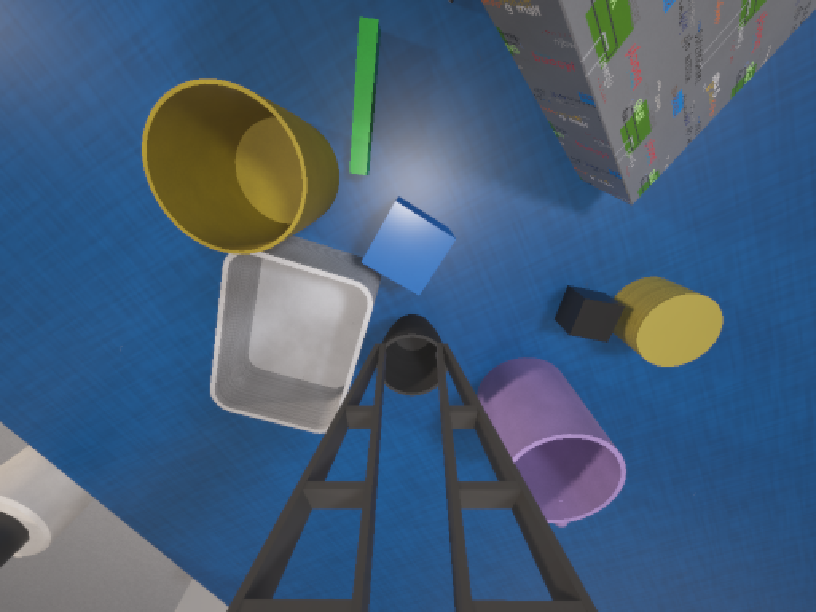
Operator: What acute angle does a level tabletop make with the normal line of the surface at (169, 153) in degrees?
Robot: 1
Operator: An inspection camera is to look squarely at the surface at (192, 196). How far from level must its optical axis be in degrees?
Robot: 1
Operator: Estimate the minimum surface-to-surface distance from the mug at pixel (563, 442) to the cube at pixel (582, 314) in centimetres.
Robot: 3.5
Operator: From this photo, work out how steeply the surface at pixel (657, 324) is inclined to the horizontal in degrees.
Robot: 0
